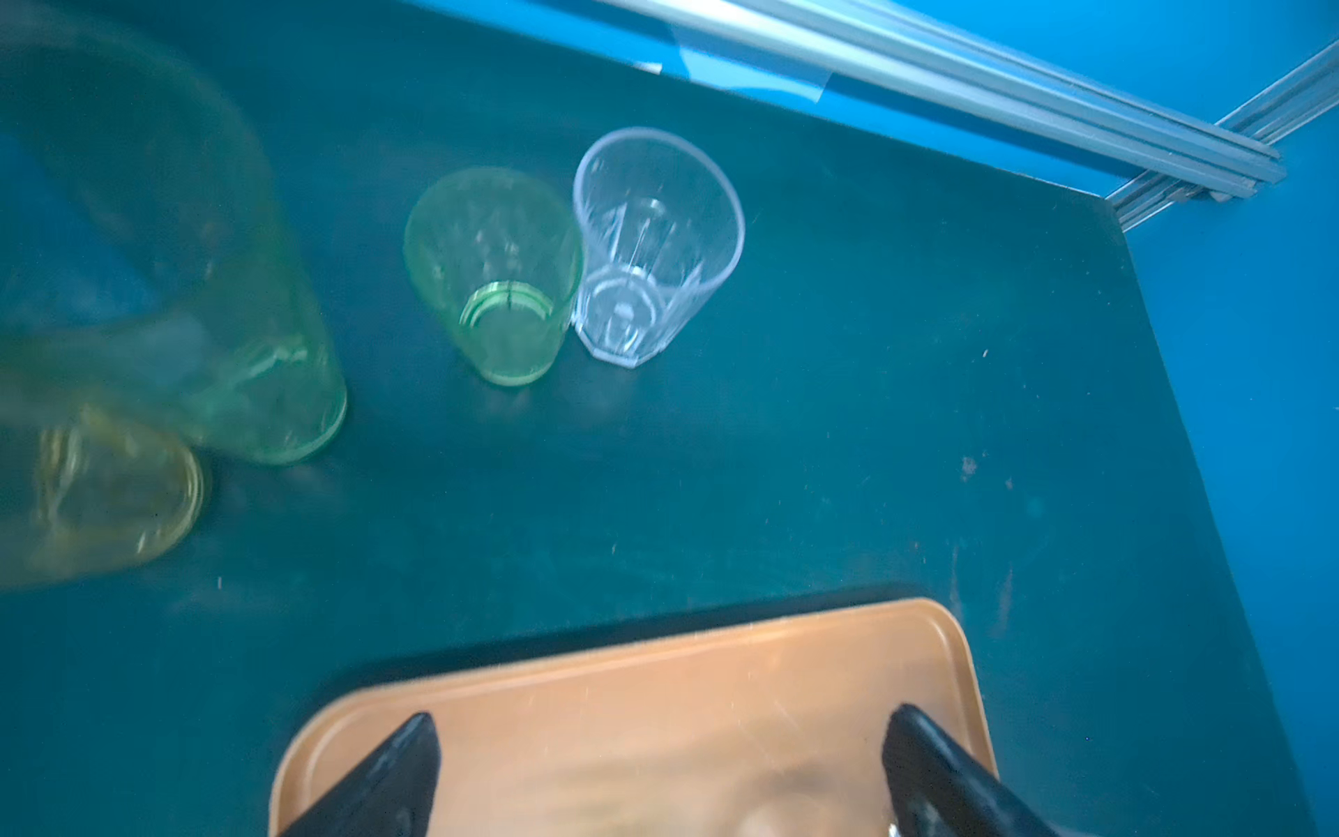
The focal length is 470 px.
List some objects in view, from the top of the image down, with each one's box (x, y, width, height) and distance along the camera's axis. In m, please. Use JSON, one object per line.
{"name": "aluminum profile rail", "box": [603, 0, 682, 197], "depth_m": 0.333}
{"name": "orange tray", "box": [269, 600, 726, 237], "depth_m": 0.266}

